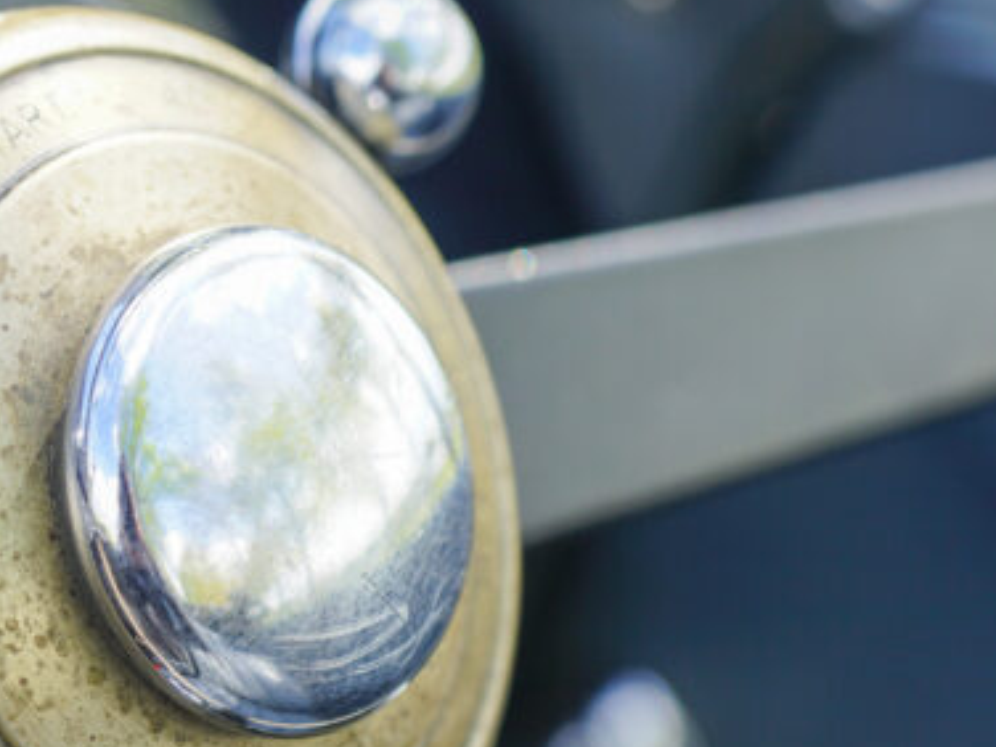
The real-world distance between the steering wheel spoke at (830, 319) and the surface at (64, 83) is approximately 5.1 inches.
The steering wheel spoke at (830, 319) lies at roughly 17.8 inches from the camera.
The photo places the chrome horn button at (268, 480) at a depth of 13.7 inches.
